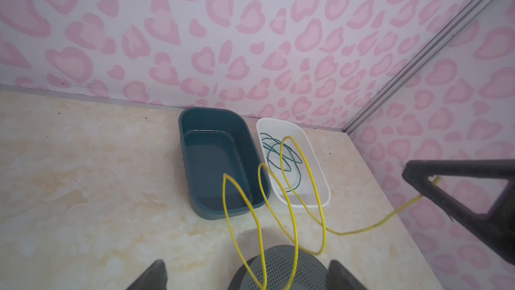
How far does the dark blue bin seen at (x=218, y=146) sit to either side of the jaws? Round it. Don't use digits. Left: six centimetres.
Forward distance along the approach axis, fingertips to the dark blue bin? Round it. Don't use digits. Thirty-nine centimetres.
